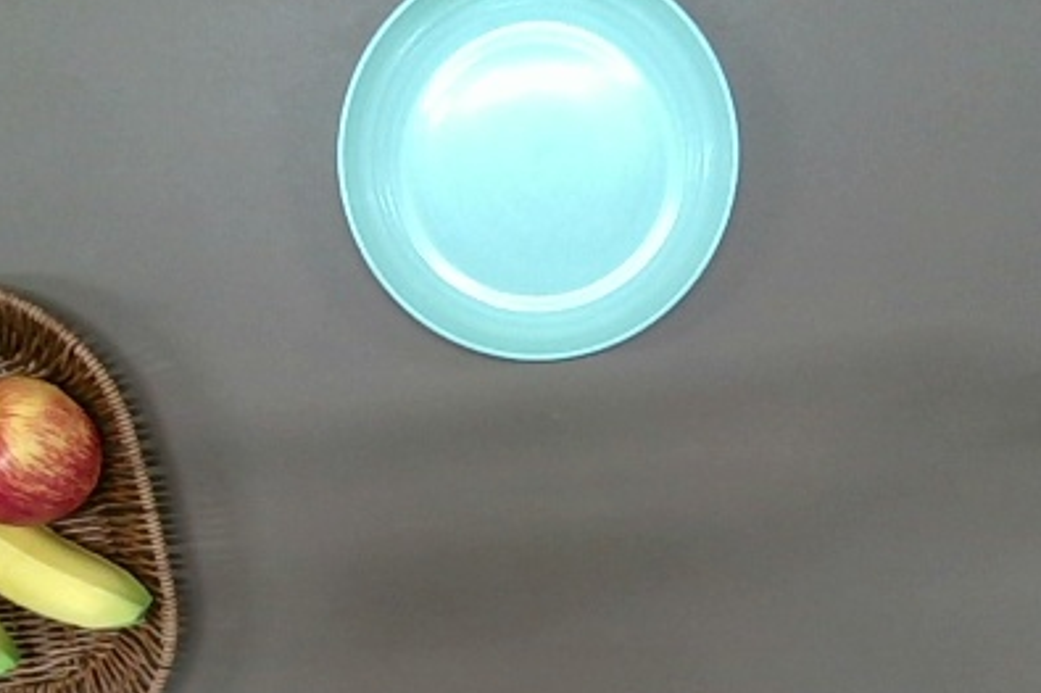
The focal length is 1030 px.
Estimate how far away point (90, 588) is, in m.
0.53
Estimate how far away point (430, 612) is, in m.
0.58
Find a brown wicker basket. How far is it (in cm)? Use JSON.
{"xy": [80, 689], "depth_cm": 58.1}
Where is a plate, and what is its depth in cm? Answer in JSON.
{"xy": [536, 122], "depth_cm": 51.8}
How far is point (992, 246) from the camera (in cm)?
53.8
